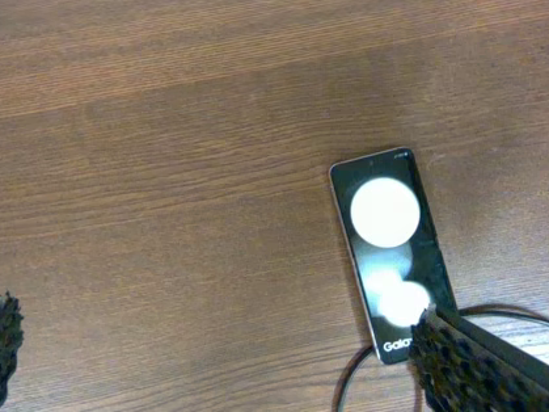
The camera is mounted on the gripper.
* **true length of the phone:** 14 cm
* **the phone real width:** 7 cm
